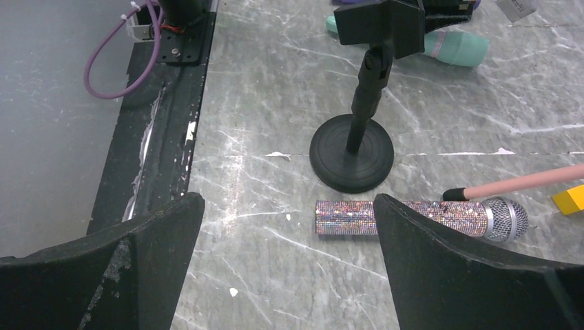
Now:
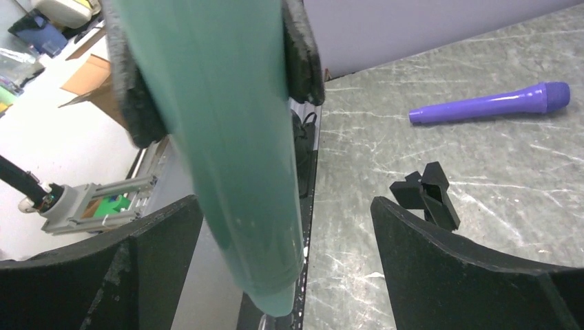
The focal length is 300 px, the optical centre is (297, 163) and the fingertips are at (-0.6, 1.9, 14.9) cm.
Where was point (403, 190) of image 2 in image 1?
[352, 11]
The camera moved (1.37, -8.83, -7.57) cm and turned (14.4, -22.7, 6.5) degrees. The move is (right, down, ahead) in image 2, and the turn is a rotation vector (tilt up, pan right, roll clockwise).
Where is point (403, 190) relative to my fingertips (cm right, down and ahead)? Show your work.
In image 1: (352, 11)
Lens distortion: small
With the camera's turn undone = (352, 11) rotated by (-14.4, 22.7, -6.5) degrees = (464, 70)
Disparity in y = 70 - 190 = -120 px
Pixels from centre = 70 - 163 = -93 px
Depth = (focal length * move down - pixels from centre * move ahead) / disparity = (300 * (-8.83) - (-93) * (-7.57)) / (-120) = (-2649 - 704.01) / (-120) = -3353.01 / (-120) = 27.9 cm
Right of the camera = (x - centre x) * depth / focal length = (403 - 297) * 27.9 / 300 = 9.9 cm
Down from the camera = (y - centre y) * depth / focal length = (190 - 163) * 27.9 / 300 = 2.5 cm
From the fingertips = (right, down, depth) - fingertips = (9.9, 2.5, 27.9) - (-0.6, 1.9, 14.9) = (10.5, 0.6, 13.0) cm
Is that point where the fingertips would close? no
